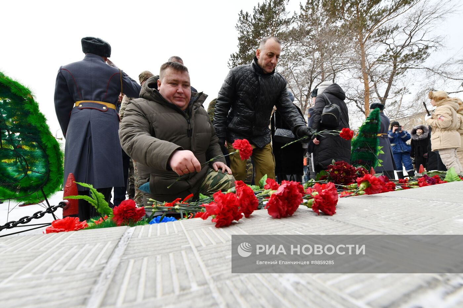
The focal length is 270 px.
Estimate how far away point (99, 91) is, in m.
2.757
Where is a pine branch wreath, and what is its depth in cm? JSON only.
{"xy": [367, 142], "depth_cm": 414.3}
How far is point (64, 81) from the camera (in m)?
2.664
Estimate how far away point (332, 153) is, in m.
3.508
